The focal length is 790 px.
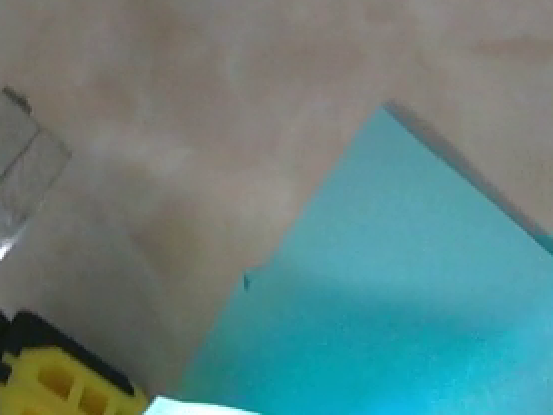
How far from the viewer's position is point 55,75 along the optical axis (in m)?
0.256

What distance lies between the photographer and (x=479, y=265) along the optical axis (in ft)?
0.586

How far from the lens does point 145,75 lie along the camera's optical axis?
234 millimetres

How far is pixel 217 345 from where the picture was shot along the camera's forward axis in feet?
0.725

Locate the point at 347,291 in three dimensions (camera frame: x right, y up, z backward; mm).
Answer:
(18, -21, -198)

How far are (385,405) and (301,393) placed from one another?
24 mm

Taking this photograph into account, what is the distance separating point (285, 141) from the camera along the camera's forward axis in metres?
0.207

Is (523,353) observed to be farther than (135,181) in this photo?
No

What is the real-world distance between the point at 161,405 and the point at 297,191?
6.3 cm

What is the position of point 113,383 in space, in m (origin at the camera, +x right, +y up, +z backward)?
(-0.044, -0.048, -0.221)

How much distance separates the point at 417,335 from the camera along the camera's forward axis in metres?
0.188

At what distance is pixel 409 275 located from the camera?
18.8 centimetres

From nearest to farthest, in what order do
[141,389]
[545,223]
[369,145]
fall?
1. [545,223]
2. [369,145]
3. [141,389]

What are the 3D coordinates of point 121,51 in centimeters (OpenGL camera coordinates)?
(-4.7, 4.8, -23.9)

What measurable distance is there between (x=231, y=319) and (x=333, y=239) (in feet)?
0.129

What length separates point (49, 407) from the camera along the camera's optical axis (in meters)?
0.198

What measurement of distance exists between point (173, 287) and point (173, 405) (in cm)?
4.5

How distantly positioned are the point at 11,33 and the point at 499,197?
0.177m

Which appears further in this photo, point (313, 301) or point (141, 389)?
point (141, 389)

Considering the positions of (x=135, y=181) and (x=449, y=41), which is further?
(x=135, y=181)

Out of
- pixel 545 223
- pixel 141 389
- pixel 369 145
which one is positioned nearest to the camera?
pixel 545 223

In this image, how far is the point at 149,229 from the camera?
0.234 m

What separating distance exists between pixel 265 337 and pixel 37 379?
5.9 cm
